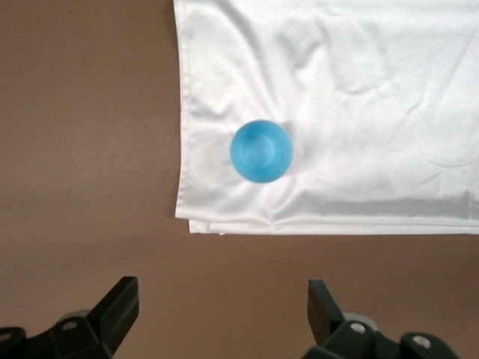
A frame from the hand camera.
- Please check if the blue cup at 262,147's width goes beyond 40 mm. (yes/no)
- yes
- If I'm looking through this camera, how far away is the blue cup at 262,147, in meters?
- Roughly 0.336 m.
